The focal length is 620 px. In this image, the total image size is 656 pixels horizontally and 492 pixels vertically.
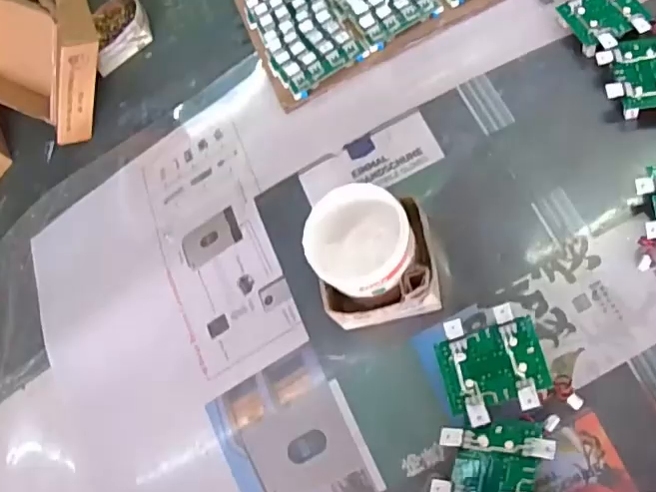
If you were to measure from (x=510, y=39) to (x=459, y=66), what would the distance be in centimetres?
7.1

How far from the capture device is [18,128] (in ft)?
3.266

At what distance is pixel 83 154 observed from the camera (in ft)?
2.936

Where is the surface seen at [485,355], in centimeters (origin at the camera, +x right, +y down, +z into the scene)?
(14.0, 9.9, 53.3)

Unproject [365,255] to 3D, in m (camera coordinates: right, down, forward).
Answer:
(0.035, 0.009, 0.582)

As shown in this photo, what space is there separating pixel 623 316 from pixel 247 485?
416 mm

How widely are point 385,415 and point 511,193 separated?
260 mm

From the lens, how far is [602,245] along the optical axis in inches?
21.87

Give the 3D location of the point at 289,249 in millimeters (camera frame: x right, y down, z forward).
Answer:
(-42, 4, 678)

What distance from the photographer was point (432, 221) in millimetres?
637

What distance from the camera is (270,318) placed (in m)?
0.662

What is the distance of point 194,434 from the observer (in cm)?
65.3

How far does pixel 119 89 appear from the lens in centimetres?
92.7

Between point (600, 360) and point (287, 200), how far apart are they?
381 millimetres

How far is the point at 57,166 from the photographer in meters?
0.911

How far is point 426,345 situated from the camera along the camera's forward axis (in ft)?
1.939
